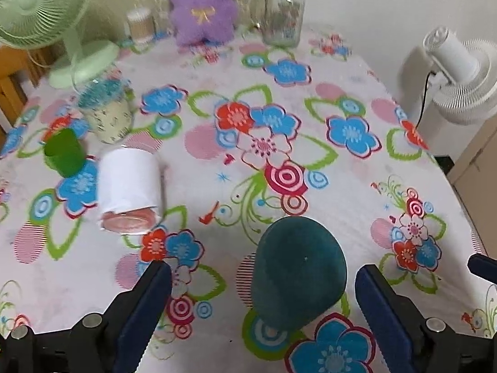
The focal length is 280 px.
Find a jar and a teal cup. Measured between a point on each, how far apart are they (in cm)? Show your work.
Jar: at (282, 17), depth ≈ 45.2 cm
Teal cup: at (300, 269), depth ≈ 15.4 cm
Offset in the image plane ≈ 37.0 cm
Depth offset = 45.2 - 15.4 = 29.8 cm
Total distance = √(offset in the image plane² + depth offset²) = √(37.0² + 29.8²) = 47.5 cm
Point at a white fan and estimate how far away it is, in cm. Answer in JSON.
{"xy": [474, 78], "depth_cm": 54.0}
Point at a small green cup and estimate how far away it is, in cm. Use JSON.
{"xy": [65, 154], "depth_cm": 28.2}
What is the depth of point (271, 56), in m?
0.487
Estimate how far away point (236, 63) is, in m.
0.466
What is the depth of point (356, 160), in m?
0.347
